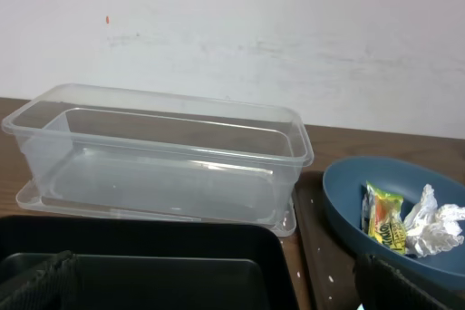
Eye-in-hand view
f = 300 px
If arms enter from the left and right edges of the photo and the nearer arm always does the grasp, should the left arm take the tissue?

no

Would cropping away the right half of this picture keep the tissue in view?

no

